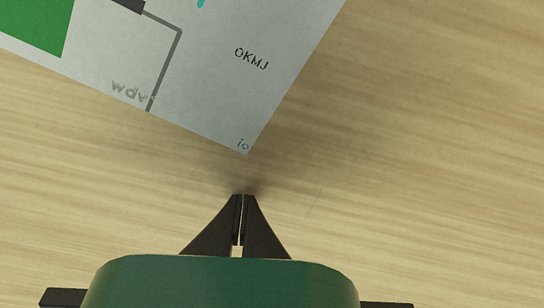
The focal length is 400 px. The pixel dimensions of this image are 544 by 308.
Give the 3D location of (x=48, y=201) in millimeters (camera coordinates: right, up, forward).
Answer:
(-84, -18, 151)

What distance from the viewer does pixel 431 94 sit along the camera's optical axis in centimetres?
12.0

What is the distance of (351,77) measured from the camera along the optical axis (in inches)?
4.62

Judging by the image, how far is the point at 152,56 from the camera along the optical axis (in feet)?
0.375

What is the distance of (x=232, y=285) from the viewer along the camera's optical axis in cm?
8.4

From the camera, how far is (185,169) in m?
0.140

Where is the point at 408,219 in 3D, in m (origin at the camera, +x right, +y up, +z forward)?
(0.052, -0.025, 0.152)

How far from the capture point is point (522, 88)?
118 mm

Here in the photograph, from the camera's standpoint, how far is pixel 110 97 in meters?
0.123

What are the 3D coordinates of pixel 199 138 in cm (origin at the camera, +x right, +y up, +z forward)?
(-2.4, 0.5, 13.2)

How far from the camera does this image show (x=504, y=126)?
0.126 meters

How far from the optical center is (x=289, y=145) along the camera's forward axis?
0.133 m
